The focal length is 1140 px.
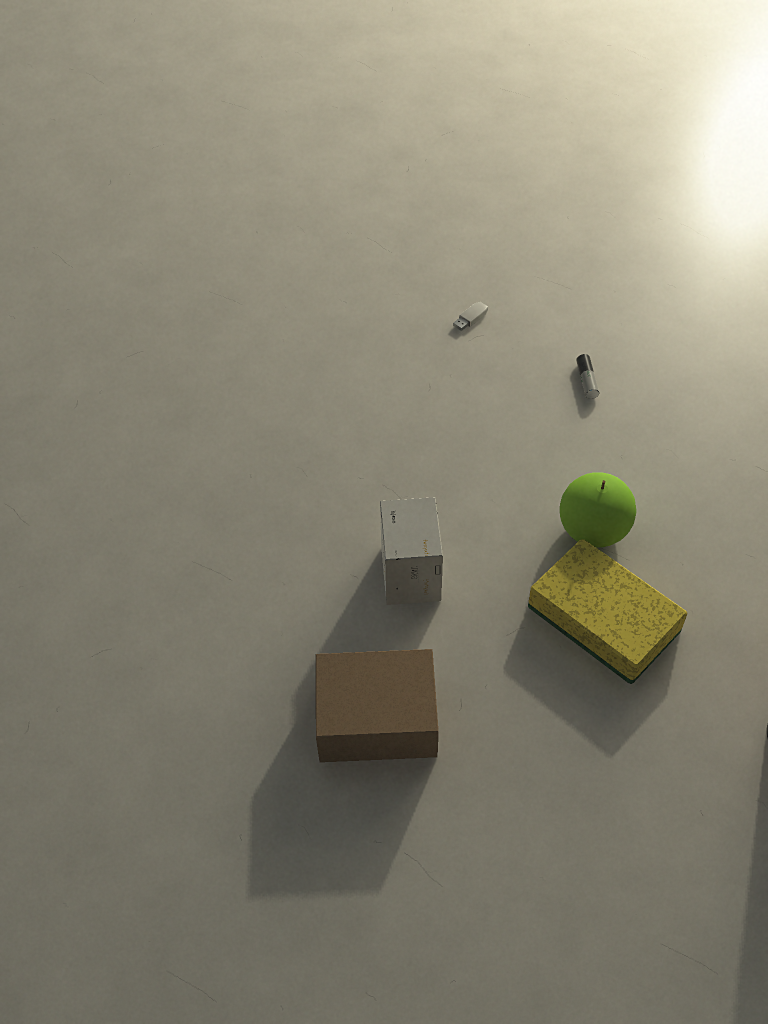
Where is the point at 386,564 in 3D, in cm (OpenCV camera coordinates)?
(0.2, 4.4, 95.9)

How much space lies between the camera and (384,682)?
912mm

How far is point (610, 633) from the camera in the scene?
3.131 ft

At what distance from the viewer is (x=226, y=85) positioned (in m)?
1.493

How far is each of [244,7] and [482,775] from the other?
118.2 centimetres

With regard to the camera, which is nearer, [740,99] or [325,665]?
[325,665]

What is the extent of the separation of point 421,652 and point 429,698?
0.042m

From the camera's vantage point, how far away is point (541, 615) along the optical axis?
997mm

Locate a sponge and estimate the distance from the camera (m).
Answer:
(606, 610), 0.968 m

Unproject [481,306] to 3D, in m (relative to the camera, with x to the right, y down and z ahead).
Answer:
(0.104, -0.220, 1.224)

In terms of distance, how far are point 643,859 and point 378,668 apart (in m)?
0.250

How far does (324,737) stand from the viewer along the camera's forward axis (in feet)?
2.907

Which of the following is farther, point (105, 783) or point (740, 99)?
point (740, 99)

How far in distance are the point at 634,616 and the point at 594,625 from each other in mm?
36

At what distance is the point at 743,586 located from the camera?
3.334 ft

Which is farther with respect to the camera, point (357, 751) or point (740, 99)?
point (740, 99)

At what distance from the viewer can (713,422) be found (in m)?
1.132

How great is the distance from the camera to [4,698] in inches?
37.90
